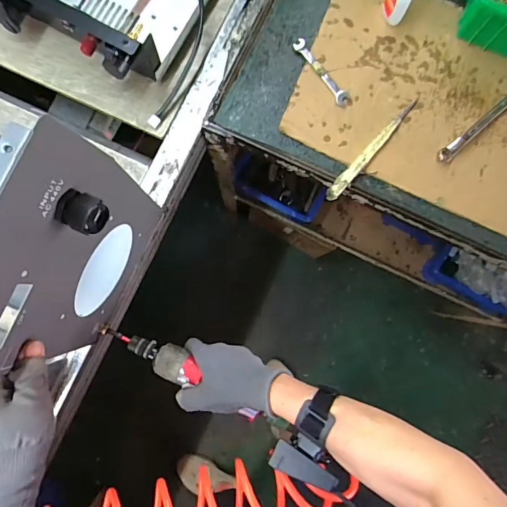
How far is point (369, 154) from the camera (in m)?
0.51
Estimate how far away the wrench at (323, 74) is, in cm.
53.1
